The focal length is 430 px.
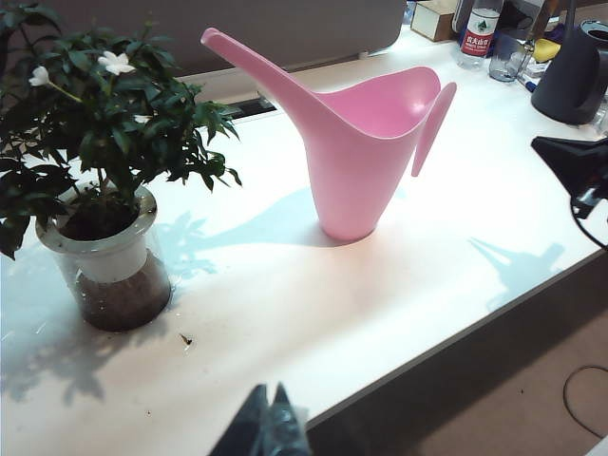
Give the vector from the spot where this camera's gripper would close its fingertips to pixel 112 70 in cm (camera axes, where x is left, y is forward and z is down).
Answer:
(14.5, 24.1, -16.1)

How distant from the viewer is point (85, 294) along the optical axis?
460 millimetres

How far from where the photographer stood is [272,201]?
0.674 metres

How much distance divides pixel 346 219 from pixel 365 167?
107 millimetres

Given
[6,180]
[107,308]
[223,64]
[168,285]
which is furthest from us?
[223,64]

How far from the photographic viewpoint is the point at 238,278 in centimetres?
56.0

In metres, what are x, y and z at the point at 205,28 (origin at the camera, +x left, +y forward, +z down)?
(0.200, 0.814, -0.378)

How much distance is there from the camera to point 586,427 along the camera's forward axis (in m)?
1.153

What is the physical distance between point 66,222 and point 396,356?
377 mm

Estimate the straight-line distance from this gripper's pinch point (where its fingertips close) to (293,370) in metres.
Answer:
0.396

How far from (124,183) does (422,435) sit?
1.036 metres

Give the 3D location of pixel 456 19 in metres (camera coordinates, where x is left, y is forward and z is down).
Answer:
(-0.393, 1.180, -0.571)

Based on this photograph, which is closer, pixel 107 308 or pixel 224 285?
pixel 107 308

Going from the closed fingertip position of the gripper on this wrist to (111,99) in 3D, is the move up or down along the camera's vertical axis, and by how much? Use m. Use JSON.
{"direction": "up", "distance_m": 0.139}

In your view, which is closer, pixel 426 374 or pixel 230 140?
pixel 230 140

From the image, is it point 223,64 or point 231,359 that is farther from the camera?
point 223,64

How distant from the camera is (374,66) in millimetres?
1076

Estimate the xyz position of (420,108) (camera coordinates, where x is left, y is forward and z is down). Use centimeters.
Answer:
(-13.4, 53.4, -14.9)

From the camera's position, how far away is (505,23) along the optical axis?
1.127 metres

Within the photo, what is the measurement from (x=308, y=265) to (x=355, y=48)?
27.17 inches

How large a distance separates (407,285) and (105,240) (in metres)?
0.365

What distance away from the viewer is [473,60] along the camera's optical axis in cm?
109.2

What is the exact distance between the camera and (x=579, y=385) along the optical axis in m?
1.242

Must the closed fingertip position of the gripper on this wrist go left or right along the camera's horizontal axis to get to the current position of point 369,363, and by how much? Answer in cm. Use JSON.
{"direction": "right", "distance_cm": 7.3}

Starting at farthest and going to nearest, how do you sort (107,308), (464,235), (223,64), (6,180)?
(223,64) > (464,235) > (107,308) > (6,180)

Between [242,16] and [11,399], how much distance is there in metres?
0.731

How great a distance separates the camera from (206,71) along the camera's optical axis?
34.33 inches
